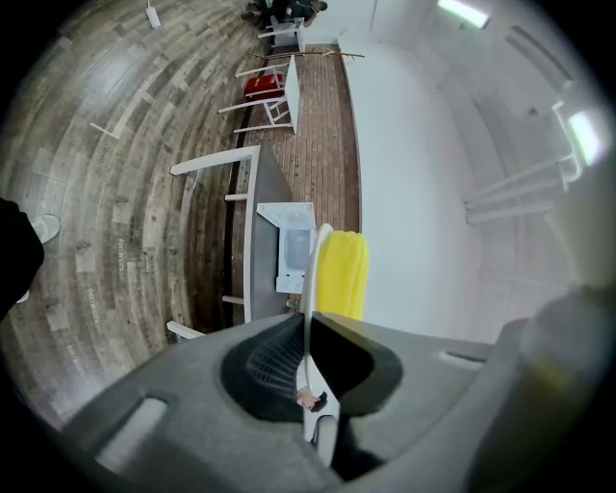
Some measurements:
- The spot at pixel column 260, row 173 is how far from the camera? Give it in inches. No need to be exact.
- Around 25 in.
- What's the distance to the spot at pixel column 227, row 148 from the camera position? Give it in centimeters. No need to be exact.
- Around 134 cm.
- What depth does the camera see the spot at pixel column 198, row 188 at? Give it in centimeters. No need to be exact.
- Around 104 cm.
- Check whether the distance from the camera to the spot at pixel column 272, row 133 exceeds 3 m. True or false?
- False.
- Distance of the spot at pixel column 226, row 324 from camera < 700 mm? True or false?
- False.
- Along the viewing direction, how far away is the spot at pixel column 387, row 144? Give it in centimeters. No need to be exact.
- Around 124 cm.
